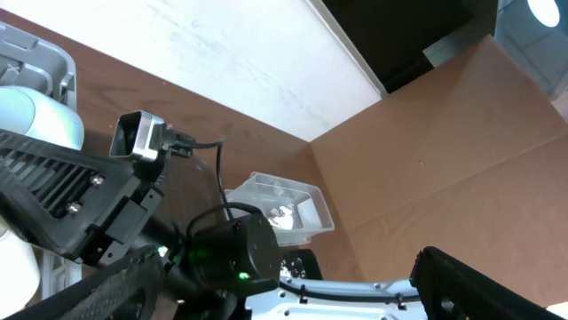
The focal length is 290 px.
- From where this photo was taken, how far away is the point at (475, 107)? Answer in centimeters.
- 96.7 centimeters
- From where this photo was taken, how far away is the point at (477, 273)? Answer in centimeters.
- 7.2 centimeters
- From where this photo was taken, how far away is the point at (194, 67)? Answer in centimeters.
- 67.6 centimeters
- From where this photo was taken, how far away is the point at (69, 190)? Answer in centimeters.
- 17.7 centimeters
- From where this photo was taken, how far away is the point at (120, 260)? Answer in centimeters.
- 7.9 centimeters
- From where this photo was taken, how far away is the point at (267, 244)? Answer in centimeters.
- 24.6 centimeters
